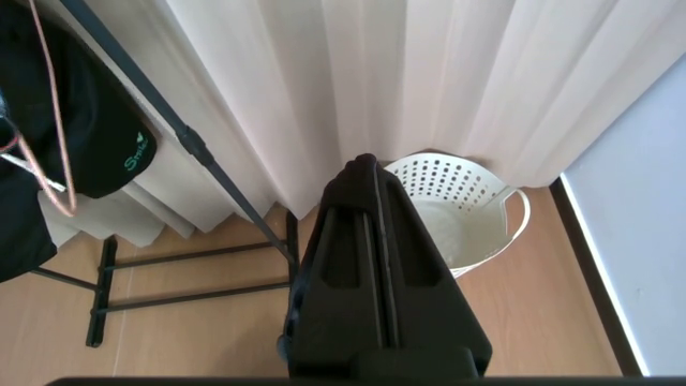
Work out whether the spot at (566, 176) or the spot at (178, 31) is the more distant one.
The spot at (566, 176)
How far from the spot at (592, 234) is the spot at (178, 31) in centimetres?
135.4 centimetres
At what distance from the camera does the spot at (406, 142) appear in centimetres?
105.5 centimetres
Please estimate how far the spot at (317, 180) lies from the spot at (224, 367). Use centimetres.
73.1 centimetres
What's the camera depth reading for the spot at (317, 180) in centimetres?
128.9 centimetres
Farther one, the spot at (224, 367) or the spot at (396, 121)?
The spot at (224, 367)
